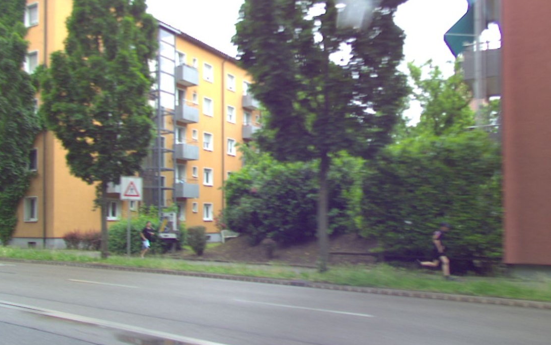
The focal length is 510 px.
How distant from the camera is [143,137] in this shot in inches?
749

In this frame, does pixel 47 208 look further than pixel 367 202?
Yes

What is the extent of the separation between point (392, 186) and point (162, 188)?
25.3 meters

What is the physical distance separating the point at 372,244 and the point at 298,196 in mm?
3166

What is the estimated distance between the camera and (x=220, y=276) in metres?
14.0

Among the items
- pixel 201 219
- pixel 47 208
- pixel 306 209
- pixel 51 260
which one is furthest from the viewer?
pixel 201 219

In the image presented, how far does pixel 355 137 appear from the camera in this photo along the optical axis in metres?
12.2

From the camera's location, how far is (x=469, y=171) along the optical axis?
12.6 meters

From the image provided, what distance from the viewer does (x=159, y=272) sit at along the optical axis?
51.5ft

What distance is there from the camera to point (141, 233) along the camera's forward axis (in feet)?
62.7

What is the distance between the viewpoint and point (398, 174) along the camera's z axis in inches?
543

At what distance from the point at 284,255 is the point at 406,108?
7282 mm

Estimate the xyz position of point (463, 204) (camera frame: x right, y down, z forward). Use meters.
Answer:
(4.75, 0.80, 12.70)

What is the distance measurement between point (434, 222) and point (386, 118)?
2.85 metres

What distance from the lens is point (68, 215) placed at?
29.2 metres

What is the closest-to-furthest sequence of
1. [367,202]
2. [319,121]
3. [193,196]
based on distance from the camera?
[319,121] < [367,202] < [193,196]

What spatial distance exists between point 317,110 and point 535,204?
222 inches

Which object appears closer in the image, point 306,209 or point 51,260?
point 306,209

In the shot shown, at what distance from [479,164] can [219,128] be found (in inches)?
1261

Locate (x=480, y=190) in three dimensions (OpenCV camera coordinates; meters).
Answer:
(5.10, 0.42, 12.52)

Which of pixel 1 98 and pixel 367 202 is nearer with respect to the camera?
pixel 367 202

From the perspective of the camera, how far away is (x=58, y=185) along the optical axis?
28769 mm

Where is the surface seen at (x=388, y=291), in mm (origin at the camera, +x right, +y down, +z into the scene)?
(2481, 2541, 10943)
